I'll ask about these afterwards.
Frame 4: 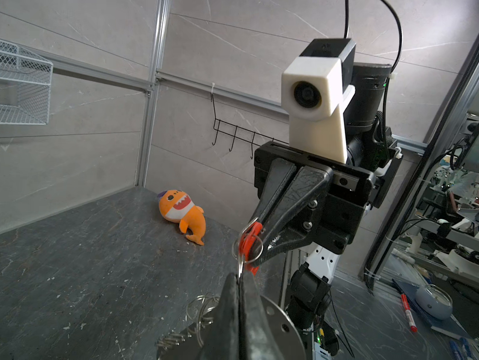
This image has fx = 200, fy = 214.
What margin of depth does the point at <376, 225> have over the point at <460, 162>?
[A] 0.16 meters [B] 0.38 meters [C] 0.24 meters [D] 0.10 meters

[C]

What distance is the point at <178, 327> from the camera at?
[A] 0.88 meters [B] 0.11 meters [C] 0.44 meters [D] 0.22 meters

[C]

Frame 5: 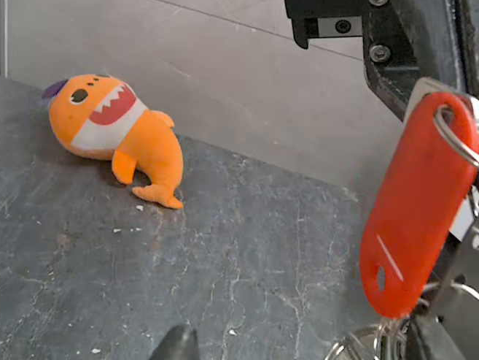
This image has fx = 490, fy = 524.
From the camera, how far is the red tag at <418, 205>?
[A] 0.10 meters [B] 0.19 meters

[A]

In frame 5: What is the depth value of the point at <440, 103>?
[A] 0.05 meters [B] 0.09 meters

[B]

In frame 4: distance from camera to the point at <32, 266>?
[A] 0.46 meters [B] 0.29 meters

[A]

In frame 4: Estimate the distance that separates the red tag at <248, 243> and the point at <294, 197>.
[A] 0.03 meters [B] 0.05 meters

[B]

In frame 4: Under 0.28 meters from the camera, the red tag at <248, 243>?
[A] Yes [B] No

[A]

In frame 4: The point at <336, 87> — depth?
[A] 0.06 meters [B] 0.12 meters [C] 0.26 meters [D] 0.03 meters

[B]

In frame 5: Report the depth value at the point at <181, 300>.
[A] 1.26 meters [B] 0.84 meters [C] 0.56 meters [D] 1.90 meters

[C]

